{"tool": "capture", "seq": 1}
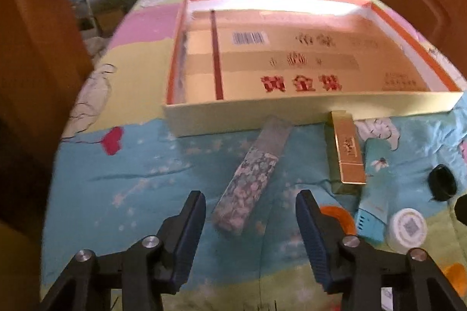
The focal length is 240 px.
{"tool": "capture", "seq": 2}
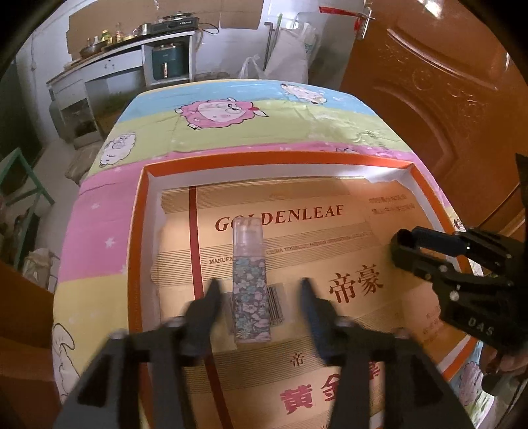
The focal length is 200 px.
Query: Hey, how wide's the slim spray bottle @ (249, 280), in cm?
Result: Probably around 1.9 cm.
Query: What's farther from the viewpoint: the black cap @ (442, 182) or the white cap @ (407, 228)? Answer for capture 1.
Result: Looks like the black cap.
